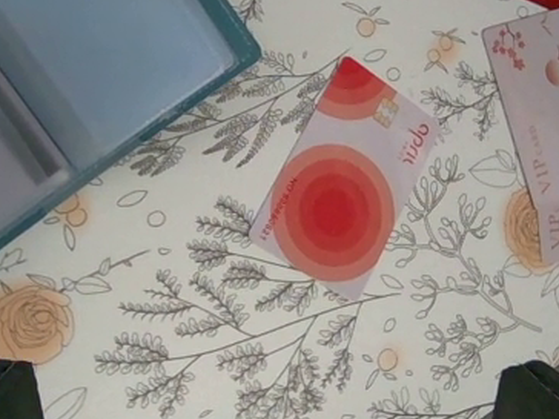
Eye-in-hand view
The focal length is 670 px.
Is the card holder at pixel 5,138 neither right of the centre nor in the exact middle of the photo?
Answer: yes
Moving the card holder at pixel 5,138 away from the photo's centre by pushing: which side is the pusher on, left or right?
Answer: right
